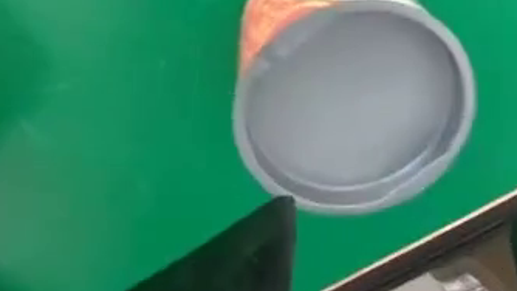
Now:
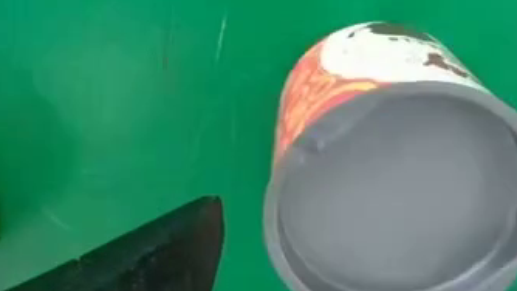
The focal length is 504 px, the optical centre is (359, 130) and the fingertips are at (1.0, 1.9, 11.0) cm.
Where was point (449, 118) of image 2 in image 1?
[391, 33]
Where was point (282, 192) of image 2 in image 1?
[249, 98]
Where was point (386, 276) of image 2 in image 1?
[338, 170]
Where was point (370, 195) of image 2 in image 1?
[324, 101]
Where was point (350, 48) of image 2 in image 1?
out of view
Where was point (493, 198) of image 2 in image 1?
[427, 104]
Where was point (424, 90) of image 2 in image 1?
[371, 8]
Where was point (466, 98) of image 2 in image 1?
[406, 15]
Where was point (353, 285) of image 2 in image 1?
[311, 178]
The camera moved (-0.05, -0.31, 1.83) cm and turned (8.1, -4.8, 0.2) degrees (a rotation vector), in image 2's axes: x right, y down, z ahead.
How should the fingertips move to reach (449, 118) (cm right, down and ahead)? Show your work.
Same point in image 1: (391, 33)
Lens distortion: small
Corrected for the turn = (391, 33) rotated by (-8.1, 4.8, -0.2) degrees = (433, 105)
Disparity in x = 433 - 449 = -16 px
Pixels from centre = 433 - 359 = 74 px
Depth = (focal length * move right - pixels from centre * move ahead) / disparity = (504 * (-0.05) - 74 * 1.83) / (-16) = (-25.2 - 135.42) / (-16) = -160.62 / (-16) = 10.0 cm
Right of the camera = (x - centre x) * depth / focal length = (449 - 359) * 10.0 / 504 = 1.8 cm
Down from the camera = (y - centre y) * depth / focal length = (118 - 130) * 10.0 / 504 = -0.2 cm
From the fingertips = (right, down, depth) - fingertips = (1.8, -0.2, 10.0) - (1.0, 1.9, 11.0) = (0.8, -2.1, -1.0) cm
If I closed now, would that point be between the fingertips? no
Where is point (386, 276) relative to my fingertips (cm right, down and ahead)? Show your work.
Same point in image 1: (338, 170)
Lens distortion: small
Corrected for the turn = (338, 170) rotated by (-8.1, 4.8, -0.2) degrees = (381, 243)
Disparity in y = 243 - 276 = -33 px
Pixels from centre = 243 - 130 = 113 px
Depth = (focal length * move down - pixels from centre * move ahead) / disparity = (504 * (-0.31) - 113 * 1.83) / (-33) = (-156.24 - 206.79) / (-33) = -363.03 / (-33) = 11.0 cm
Right of the camera = (x - centre x) * depth / focal length = (386 - 359) * 11.0 / 504 = 0.6 cm
Down from the camera = (y - centre y) * depth / focal length = (276 - 130) * 11.0 / 504 = 3.2 cm
From the fingertips = (right, down, depth) - fingertips = (0.6, 3.2, 11.0) - (1.0, 1.9, 11.0) = (-0.4, 1.3, 0.0) cm
If I closed now, would that point be between the fingertips? maybe
